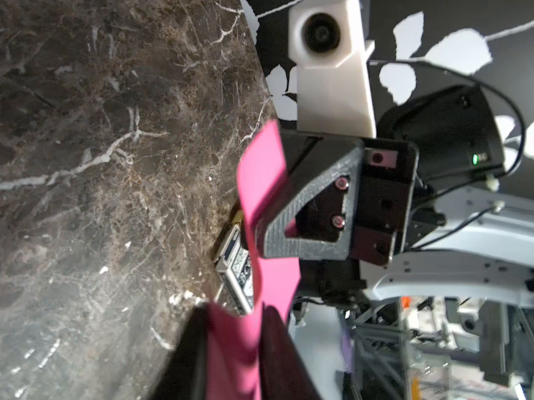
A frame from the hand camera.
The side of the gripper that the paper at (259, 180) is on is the right.
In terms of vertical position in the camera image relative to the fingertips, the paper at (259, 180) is further up.
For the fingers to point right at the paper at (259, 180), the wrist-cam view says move up.
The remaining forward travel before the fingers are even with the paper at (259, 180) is 3.5 cm.
